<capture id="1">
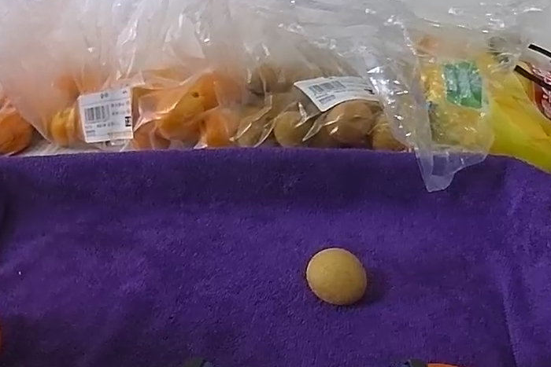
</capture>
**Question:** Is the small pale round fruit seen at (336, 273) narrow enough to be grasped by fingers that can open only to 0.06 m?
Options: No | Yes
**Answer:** Yes

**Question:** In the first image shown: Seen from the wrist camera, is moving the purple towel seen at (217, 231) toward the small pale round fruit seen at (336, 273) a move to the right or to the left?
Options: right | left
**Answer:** right

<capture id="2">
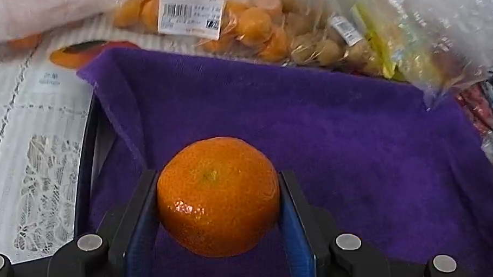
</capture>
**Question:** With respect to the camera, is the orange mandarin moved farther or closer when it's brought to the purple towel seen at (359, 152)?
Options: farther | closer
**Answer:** farther

